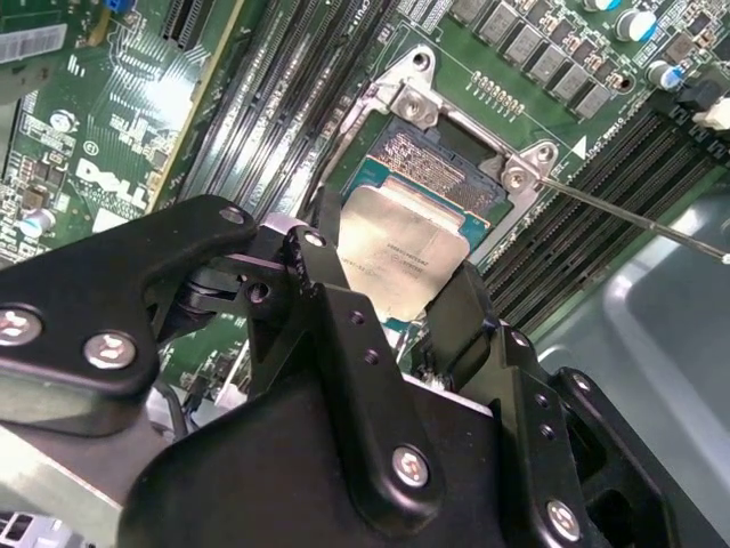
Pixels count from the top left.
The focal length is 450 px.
Checking point (202, 295) against the cpu at (399, 244), the one with less depth is point (202, 295).
Measured point to point, point (17, 133) and the open metal-framed socket at (439, 154) are 15 cm apart.
Point (614, 506) has a depth from the camera of 9 cm.
Relative to the camera, the open metal-framed socket at (439, 154) sits at a depth of 16 cm.
Ranking point (473, 361) and point (399, 54) by depth, the farther comes out as point (399, 54).
